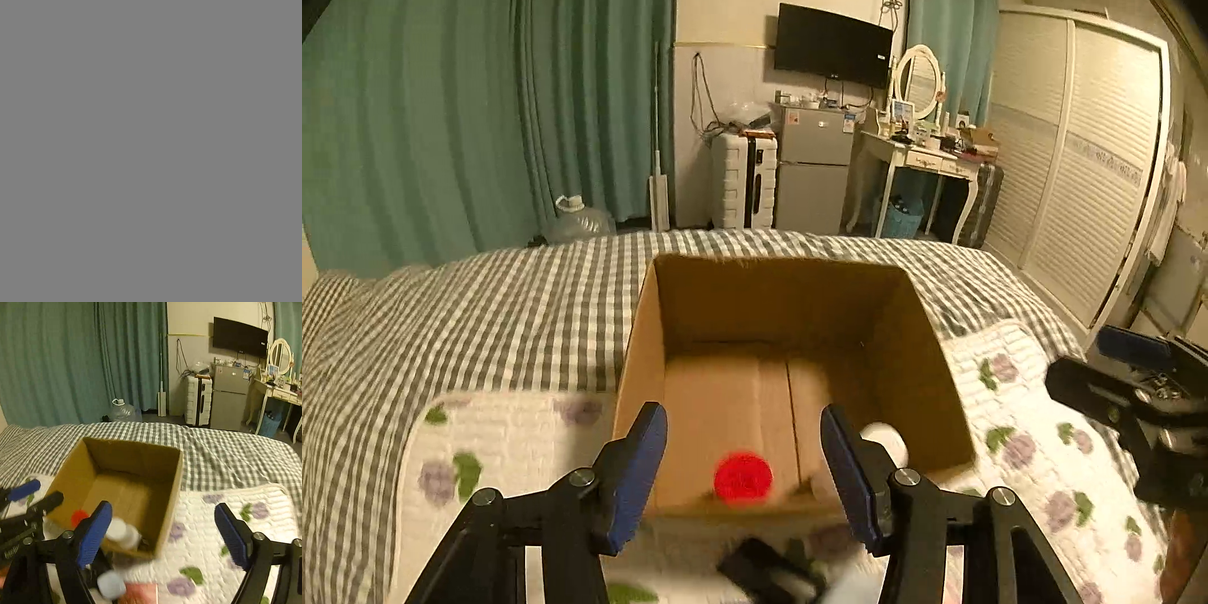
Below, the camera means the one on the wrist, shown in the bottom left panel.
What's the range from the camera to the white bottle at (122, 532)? 19.5 cm
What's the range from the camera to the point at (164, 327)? 148.0 cm
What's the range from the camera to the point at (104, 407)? 214.5 cm
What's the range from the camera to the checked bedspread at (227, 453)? 39.5 cm
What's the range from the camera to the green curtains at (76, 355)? 130.1 cm
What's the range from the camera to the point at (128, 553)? 16.9 cm
